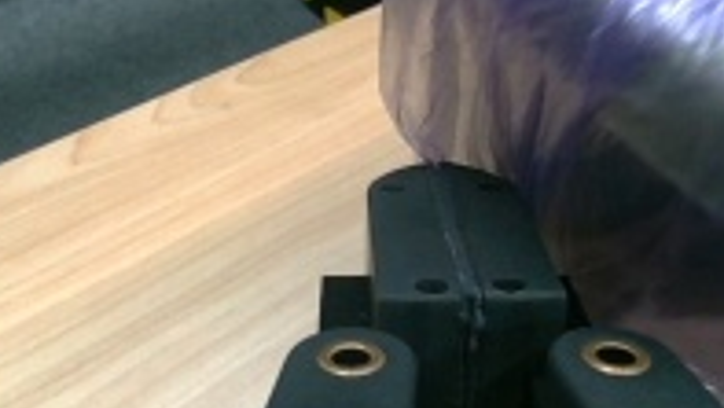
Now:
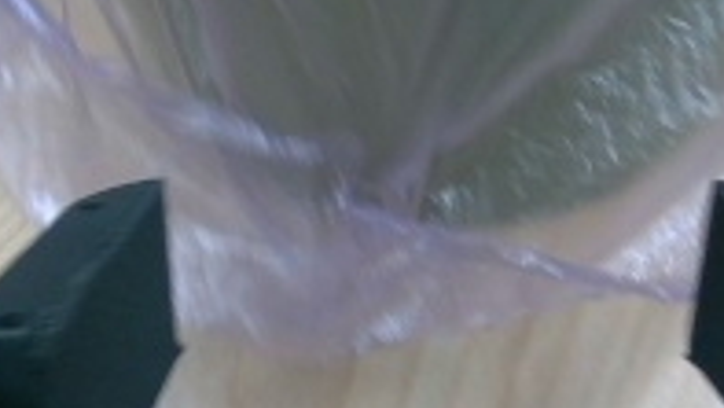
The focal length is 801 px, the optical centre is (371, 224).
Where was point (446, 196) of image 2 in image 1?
out of view
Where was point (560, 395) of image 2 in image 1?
out of view
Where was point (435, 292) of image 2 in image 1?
out of view
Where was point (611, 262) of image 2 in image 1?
out of view
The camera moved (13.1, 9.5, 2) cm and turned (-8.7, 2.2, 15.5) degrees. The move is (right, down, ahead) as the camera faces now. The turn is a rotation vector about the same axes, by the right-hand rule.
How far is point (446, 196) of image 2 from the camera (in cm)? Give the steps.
In image 1: out of view, so can't triangulate
Depth by eye ≈ 16.6 cm
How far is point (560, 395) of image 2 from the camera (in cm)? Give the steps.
In image 1: out of view, so can't triangulate
Depth by eye ≈ 15.6 cm
